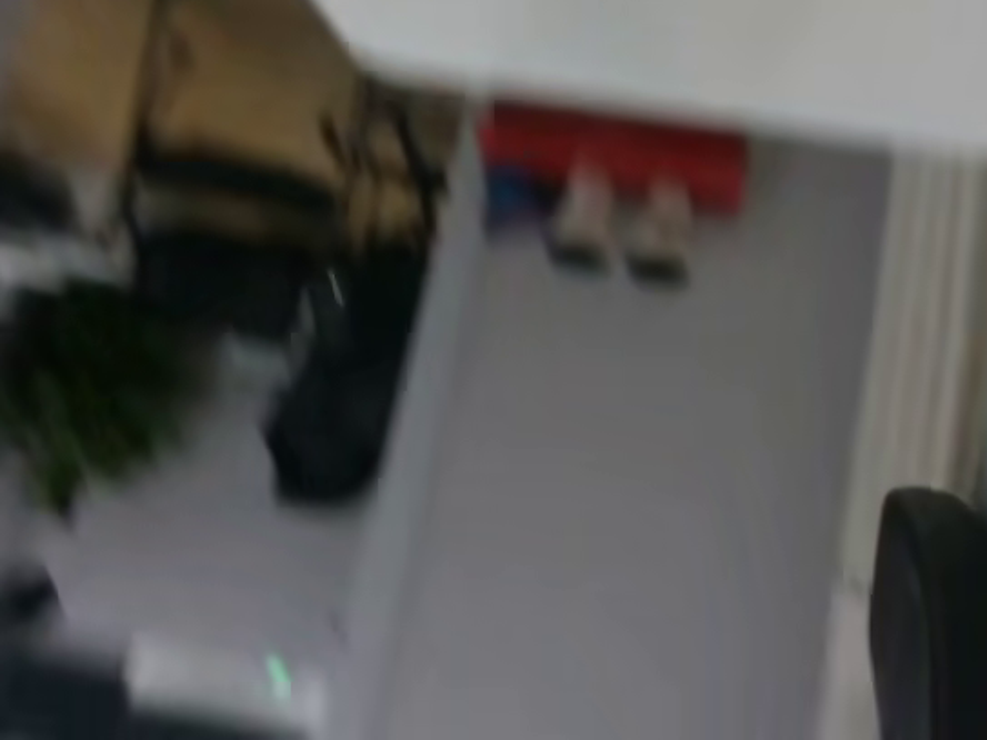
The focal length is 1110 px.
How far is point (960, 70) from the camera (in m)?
0.57
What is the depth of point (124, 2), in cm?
335.0
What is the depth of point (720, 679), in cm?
152.9
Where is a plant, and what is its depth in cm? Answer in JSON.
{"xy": [95, 375], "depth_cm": 474.4}
